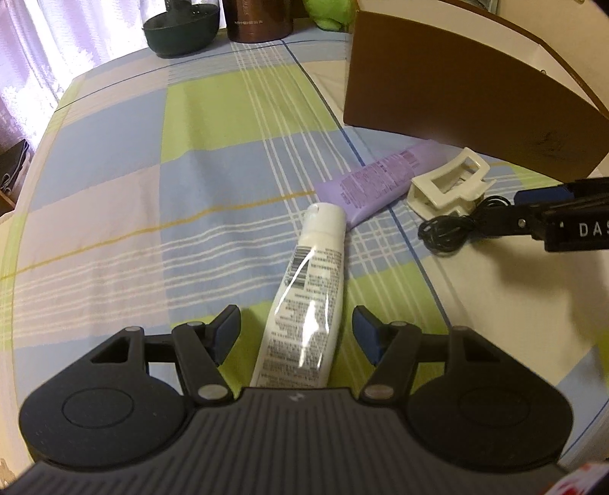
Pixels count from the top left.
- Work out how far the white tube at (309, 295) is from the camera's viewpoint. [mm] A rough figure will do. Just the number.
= 163
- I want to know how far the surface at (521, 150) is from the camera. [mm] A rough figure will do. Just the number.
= 222
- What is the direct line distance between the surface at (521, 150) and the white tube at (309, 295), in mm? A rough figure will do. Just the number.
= 274
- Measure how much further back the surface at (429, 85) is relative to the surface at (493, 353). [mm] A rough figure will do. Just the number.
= 127
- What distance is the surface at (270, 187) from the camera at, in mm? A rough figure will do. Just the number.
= 219
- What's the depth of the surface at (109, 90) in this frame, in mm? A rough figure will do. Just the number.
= 302
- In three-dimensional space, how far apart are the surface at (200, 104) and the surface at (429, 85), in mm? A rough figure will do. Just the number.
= 232
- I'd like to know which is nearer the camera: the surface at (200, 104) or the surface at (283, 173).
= surface at (283, 173)
